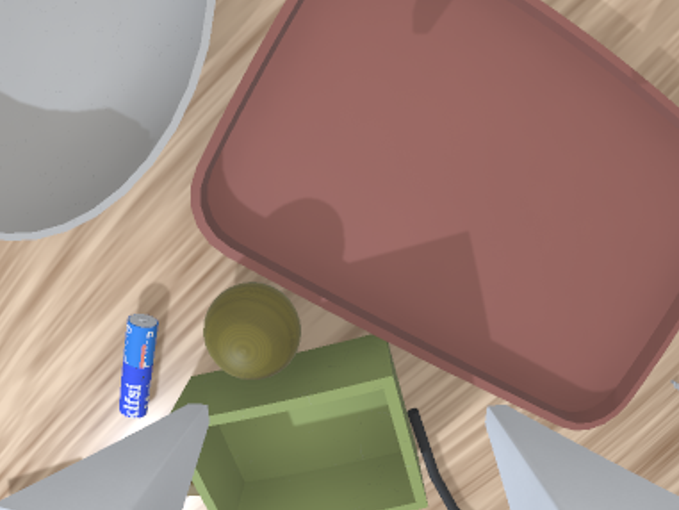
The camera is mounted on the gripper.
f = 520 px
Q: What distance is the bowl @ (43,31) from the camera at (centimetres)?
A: The bowl @ (43,31) sits about 19.1 cm away.
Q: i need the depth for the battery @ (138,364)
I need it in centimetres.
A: Depth: 22.0 cm.
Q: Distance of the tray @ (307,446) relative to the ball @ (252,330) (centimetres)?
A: 8.6 cm or so.
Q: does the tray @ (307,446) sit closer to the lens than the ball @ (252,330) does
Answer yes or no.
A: No.
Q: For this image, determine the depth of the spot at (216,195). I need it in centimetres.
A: I'd estimate 21.1 cm.
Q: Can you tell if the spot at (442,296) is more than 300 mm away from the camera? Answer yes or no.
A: No.
